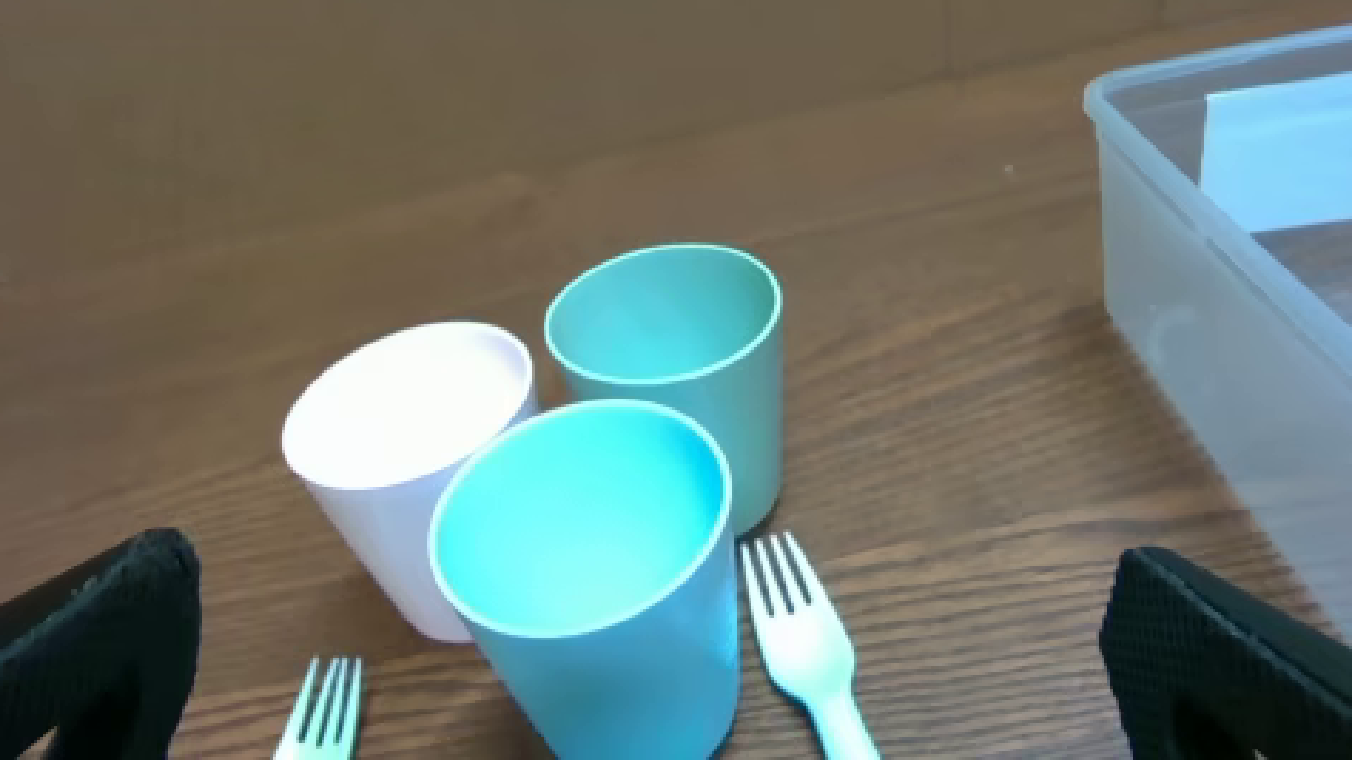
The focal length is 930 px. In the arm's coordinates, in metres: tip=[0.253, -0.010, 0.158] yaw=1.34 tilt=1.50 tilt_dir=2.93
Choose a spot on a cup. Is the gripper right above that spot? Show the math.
Cup: at (408, 405)
Spot straight below the gripper: below the picture
Gap right in the picture ~ -0.104 m
Gap up in the picture ~ 0.171 m
Picture right, in the arm's axes = (cos(yaw), sin(yaw)) = (cos(1.34), sin(1.34)) = (0.229, 0.973)
Picture up, in the arm's axes = (-sin(yaw), cos(yaw)) = (-0.973, 0.229)
Move = gap right * picture right + gap up * picture up = -0.104 * (0.229, 0.973) + 0.171 * (-0.973, 0.229) = (-0.190, -0.062) m
Target = tip + move = (0.253, -0.010) + (-0.190, -0.062) = (0.063, -0.072) m
Distance to move = sqrt((-0.190)**2 + (-0.062)**2) = 0.200 m
Lined up (within 0.02 m)? 0.200 >= 0.02, so no
